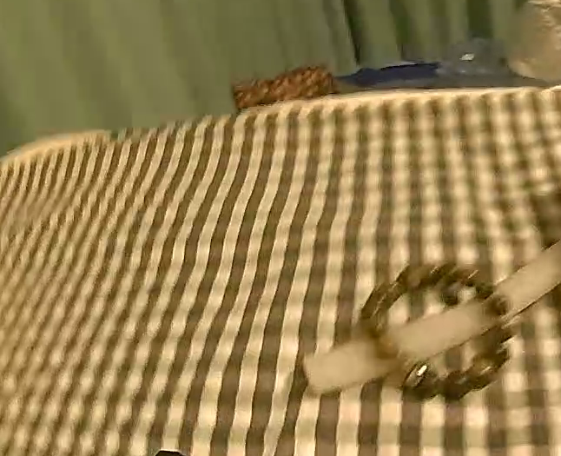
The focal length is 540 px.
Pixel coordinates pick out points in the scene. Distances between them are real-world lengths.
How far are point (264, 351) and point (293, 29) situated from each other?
1.673 metres

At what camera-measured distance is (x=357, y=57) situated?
6.638ft

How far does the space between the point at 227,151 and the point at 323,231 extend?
0.467 ft

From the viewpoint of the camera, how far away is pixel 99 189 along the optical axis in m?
0.450

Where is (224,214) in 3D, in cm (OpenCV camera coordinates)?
(-4.0, -1.0, 37.6)

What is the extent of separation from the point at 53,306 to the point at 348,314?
0.728 ft

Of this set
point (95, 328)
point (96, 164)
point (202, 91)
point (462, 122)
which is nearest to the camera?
point (95, 328)

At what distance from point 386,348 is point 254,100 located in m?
1.403

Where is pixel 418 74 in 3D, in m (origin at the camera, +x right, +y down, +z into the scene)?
(0.473, -0.568, 1.851)

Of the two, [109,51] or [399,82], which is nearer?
[109,51]

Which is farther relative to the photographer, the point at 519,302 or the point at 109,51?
the point at 109,51

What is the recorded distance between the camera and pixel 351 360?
0.247 meters

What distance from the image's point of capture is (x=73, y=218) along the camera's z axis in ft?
1.429

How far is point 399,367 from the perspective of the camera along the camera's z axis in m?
0.233

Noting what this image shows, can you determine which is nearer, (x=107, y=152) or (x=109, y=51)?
(x=107, y=152)

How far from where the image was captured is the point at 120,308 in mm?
338

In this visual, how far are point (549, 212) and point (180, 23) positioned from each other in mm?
1113

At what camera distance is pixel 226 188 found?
400 mm

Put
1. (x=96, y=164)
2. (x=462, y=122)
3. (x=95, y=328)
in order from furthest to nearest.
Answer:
(x=96, y=164), (x=462, y=122), (x=95, y=328)

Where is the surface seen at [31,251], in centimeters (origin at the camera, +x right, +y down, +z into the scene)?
(-21.5, 1.3, 42.4)

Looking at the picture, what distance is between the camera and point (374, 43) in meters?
1.972

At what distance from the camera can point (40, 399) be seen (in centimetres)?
29.8

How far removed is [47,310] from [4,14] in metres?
0.610
